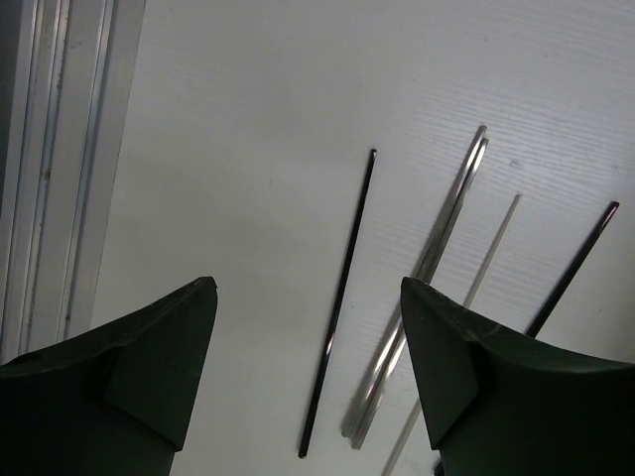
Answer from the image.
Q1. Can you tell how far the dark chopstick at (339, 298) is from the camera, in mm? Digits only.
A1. 265

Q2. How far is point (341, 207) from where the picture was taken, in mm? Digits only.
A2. 254

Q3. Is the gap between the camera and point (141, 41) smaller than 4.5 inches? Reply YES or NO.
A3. NO

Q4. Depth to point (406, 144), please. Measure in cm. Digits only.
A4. 24.3

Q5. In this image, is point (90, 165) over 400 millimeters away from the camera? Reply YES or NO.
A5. NO

